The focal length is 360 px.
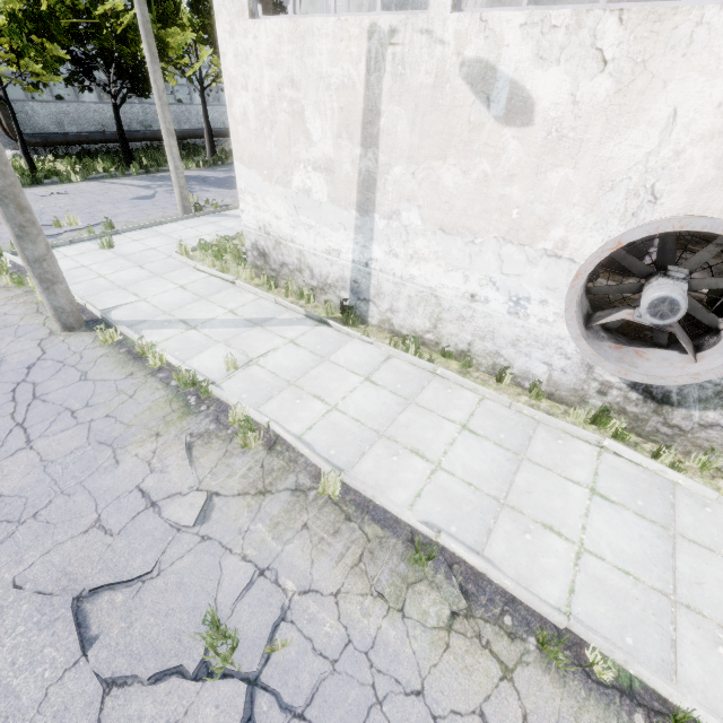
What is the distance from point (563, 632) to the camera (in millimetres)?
3826

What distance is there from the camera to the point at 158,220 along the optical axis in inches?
524

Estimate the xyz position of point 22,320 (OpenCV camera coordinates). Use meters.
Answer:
(-7.37, -0.90, 7.85)

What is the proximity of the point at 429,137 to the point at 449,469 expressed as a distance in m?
5.31

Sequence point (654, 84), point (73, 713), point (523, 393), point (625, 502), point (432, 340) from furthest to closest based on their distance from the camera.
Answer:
1. point (432, 340)
2. point (523, 393)
3. point (625, 502)
4. point (654, 84)
5. point (73, 713)

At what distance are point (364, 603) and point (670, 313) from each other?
201 inches

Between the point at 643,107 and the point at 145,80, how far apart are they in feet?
77.1

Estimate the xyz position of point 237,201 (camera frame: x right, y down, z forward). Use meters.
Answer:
(-5.70, -7.37, 16.66)

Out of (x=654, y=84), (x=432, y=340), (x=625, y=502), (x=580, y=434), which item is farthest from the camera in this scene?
(x=432, y=340)

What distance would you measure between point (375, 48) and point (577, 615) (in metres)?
8.27

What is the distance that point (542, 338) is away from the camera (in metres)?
6.36

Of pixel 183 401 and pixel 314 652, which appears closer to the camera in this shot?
pixel 314 652

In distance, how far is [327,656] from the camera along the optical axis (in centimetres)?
354

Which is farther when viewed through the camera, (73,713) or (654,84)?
(654,84)

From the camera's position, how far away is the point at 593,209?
511 cm

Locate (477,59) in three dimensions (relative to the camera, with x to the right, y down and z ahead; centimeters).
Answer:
(163, -425, 508)

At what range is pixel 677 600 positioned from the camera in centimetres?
414

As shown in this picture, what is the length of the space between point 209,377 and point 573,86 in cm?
705

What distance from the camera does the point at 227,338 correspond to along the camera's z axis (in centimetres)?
779

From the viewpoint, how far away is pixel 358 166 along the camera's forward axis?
6.88 metres

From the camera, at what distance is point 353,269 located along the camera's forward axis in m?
8.12

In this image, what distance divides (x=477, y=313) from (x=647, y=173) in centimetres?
307

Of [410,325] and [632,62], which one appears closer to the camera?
[632,62]
